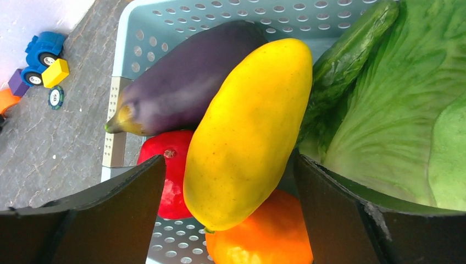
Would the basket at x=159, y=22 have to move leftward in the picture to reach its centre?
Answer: no
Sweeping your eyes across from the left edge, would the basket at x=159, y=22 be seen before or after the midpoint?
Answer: before
